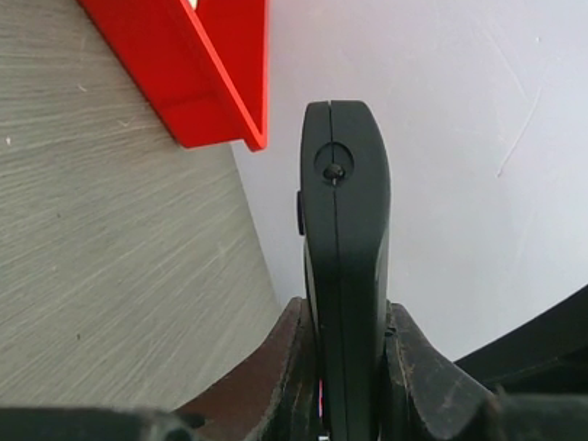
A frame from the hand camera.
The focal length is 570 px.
How far away does the remote control located at (346, 225) sit from the point where this was shot?

The z-distance from the camera to the remote control located at (346, 225) is 86 mm.

How far away does the spot at (122, 354) sit from the point where this was shot?

The z-distance from the camera to the spot at (122, 354) is 379 mm.

How far away does the spot at (440, 23) sit from the point where this was shot?

The z-distance from the camera to the spot at (440, 23) is 673 mm.

How far away does the spot at (257, 315) sit from the point where this was shot?

The z-distance from the camera to the spot at (257, 315) is 645 mm.

How far away does the spot at (124, 148) sit from the point where this was shot?

The z-distance from the camera to the spot at (124, 148) is 447 mm.

How far away does the spot at (206, 67) sit from the point where this was shot?

The z-distance from the camera to the spot at (206, 67) is 453 mm.

How far away from the viewer does the spot at (185, 199) sit?

The spot at (185, 199) appears at a camera distance of 529 mm.

